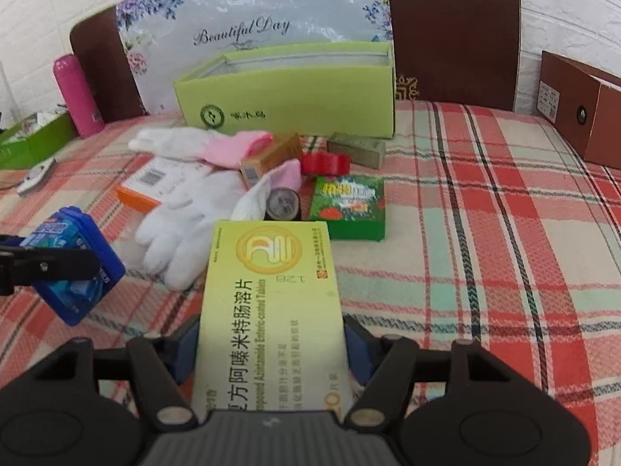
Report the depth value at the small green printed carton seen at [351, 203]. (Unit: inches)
10.2in.
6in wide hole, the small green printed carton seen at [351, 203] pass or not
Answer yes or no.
Yes.
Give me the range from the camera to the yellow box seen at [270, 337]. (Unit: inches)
5.1in.
